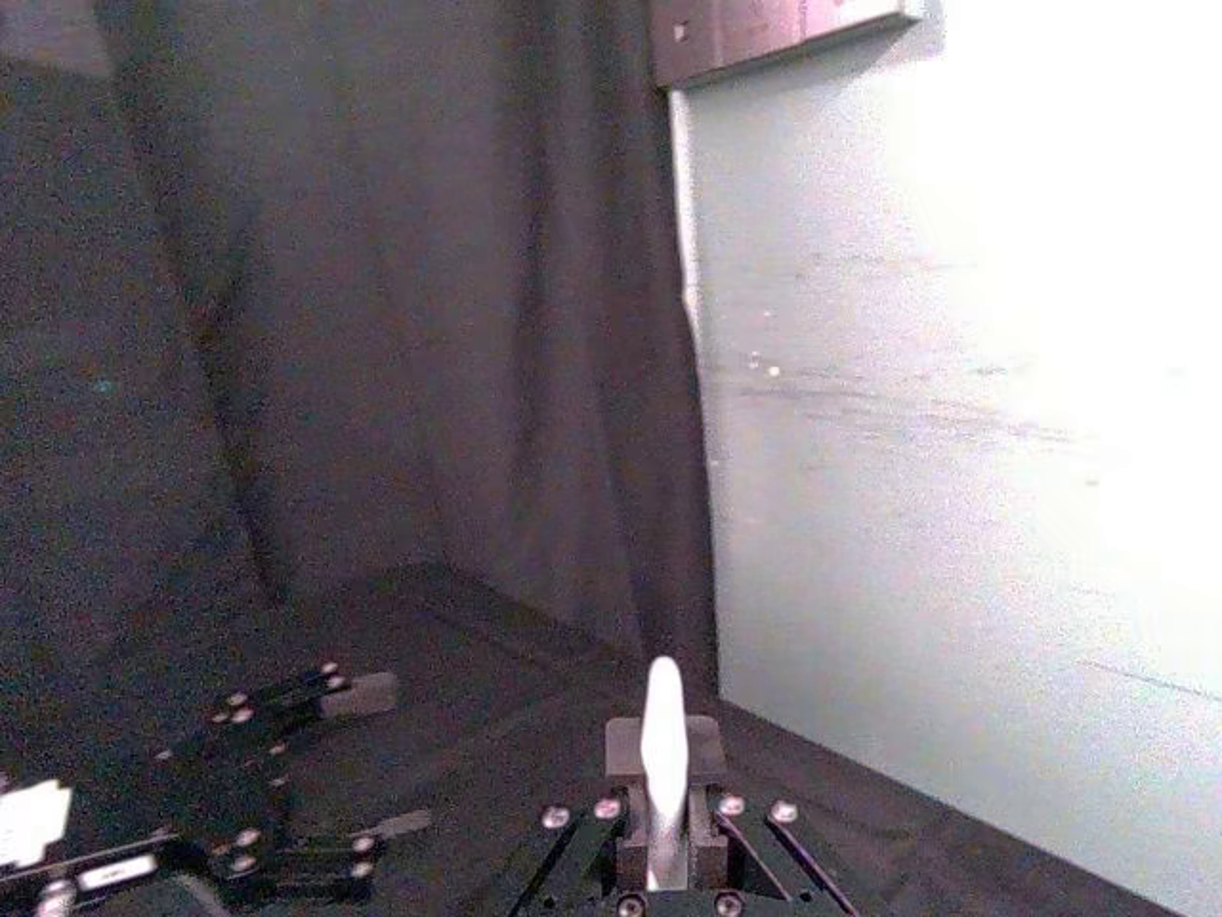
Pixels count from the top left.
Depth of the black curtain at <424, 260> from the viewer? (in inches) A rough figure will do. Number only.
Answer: 29
